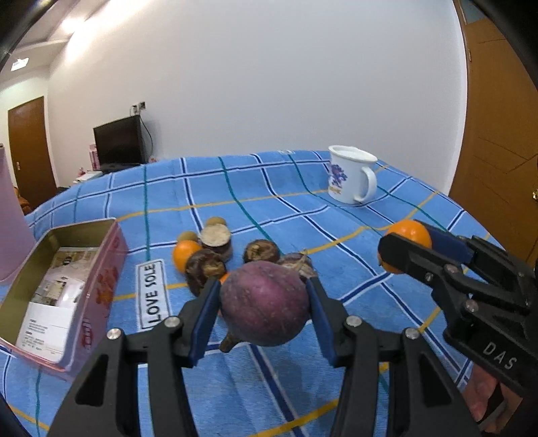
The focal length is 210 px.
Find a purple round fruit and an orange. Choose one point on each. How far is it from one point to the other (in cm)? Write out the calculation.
Purple round fruit: at (264, 296), depth ≈ 9.0 cm
Orange: at (185, 248), depth ≈ 20.0 cm
Offset across the image ≈ 8.1 cm
Depth offset = 20.0 − 9.0 = 11.0 cm
Distance = √(offset across the image² + depth offset²) = √(8.1² + 11.0²) = 13.7 cm
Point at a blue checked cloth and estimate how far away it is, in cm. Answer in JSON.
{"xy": [251, 390], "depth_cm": 11.1}
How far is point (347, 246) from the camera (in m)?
0.252
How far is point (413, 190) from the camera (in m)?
0.353
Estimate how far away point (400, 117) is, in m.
0.934
